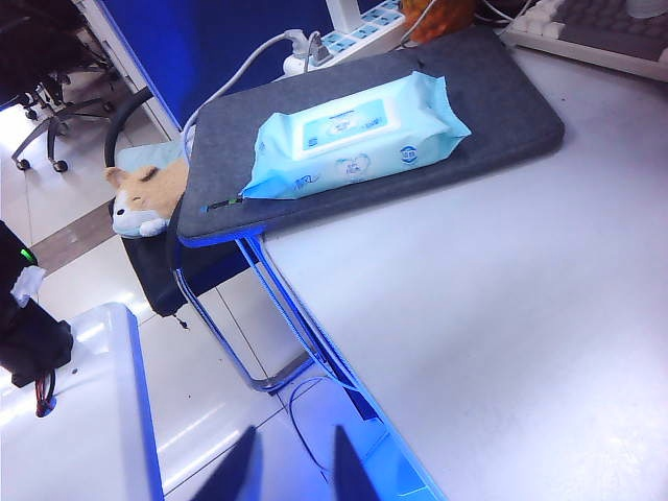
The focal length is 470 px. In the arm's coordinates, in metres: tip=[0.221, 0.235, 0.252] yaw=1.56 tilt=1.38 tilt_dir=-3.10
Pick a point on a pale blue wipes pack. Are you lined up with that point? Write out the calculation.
Pale blue wipes pack: at (392, 127)
Spot straight below the gripper: below the picture
Offset right in the picture ≈ 0.013 m
Offset up in the picture ≈ 0.377 m
Picture right, in the arm's axes = (cos(yaw), sin(yaw)) = (cos(1.56), sin(1.56)) = (0.011, 1.000)
Picture up, in the arm's axes = (-sin(yaw), cos(yaw)) = (-1.000, 0.011)
Move = offset right × picture right + offset up × picture up = 0.013 × (0.011, 1.000) + 0.377 × (-1.000, 0.011) = (-0.377, 0.017) m
New position = tip + move = (0.221, 0.235) + (-0.377, 0.017) = (-0.156, 0.252) m
Length of the move = √((-0.377)² + 0.017²) = 0.377 m
Lined up (within 0.02 m)? 0.377 ≥ 0.02, so no
